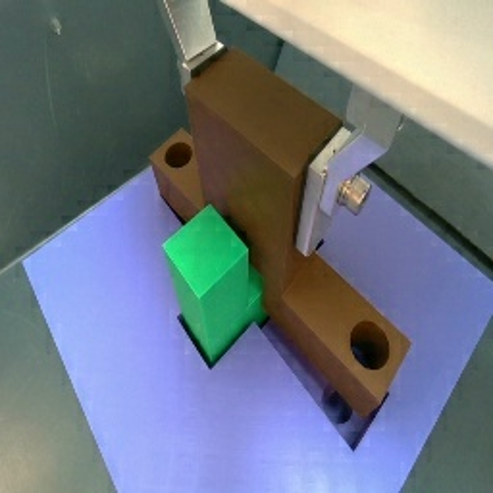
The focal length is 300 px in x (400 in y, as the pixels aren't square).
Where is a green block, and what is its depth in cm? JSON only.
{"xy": [208, 262], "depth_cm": 13.9}
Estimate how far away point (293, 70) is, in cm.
36.5
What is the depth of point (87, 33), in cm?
24.9
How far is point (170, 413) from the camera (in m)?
0.16
